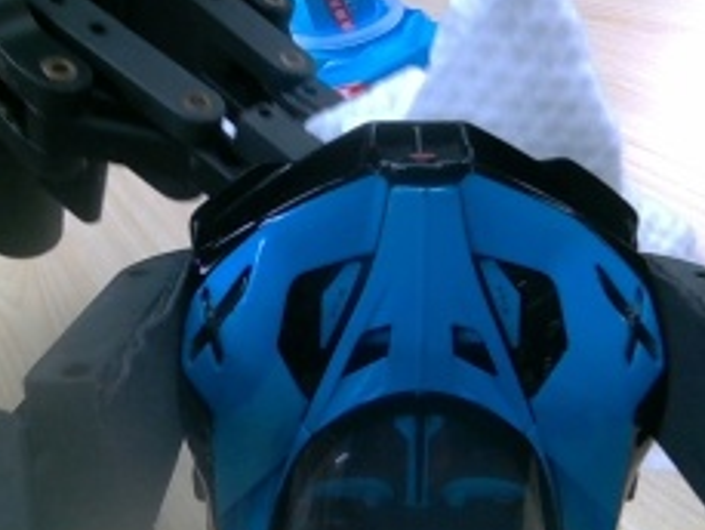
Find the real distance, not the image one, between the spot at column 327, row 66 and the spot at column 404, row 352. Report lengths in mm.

Approximately 286 mm.

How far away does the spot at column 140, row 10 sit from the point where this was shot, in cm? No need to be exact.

Approximately 14 cm.

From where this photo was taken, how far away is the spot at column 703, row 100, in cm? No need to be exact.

37 cm.

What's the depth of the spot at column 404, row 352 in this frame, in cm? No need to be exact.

Maybe 7 cm.

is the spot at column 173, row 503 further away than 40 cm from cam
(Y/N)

N.

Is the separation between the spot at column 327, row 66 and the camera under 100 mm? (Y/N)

N.

